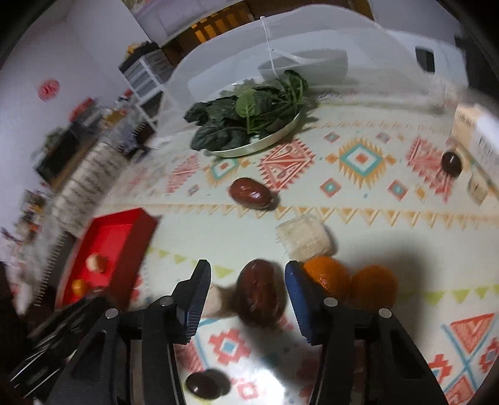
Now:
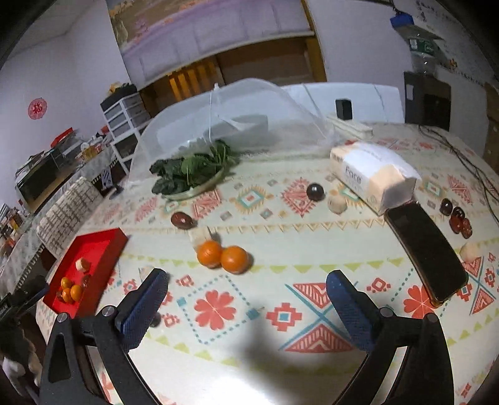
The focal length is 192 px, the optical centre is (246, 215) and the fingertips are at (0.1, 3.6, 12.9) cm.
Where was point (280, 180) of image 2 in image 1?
[394, 136]
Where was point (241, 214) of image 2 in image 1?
[357, 186]
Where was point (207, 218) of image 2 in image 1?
[296, 189]
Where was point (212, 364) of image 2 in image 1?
out of view
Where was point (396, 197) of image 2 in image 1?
out of view
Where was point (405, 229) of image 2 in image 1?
out of view
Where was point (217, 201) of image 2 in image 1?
[304, 160]
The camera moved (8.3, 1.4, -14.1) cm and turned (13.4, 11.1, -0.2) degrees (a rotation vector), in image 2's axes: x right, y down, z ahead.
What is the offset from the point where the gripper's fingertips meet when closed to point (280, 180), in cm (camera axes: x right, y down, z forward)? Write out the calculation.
Match in image 1: (394, 136)
Lens distortion: too large to triangulate
Depth by eye ≈ 36.7 cm
Right of the camera ≈ 6.7 cm
Down from the camera ≈ -6.8 cm
Offset = (right, down, depth) - fingertips = (6.7, -6.8, 36.7) - (0.1, 3.6, 12.9) = (6.6, -10.4, 23.8) cm
Would the fingertips close on that exact spot? no
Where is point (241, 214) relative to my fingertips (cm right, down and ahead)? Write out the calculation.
Match in image 1: (357, 186)
Lens distortion: too large to triangulate
Depth by eye ≈ 32.3 cm
Right of the camera = (x - centre x) * depth / focal length = (241 - 246) * 32.3 / 192 = -0.8 cm
Down from the camera = (y - centre y) * depth / focal length = (214 - 215) * 32.3 / 192 = -0.2 cm
Offset = (right, down, depth) - fingertips = (-0.8, -0.2, 32.3) - (0.1, 3.6, 12.9) = (-0.9, -3.8, 19.4) cm
Would the fingertips close on that exact spot? no
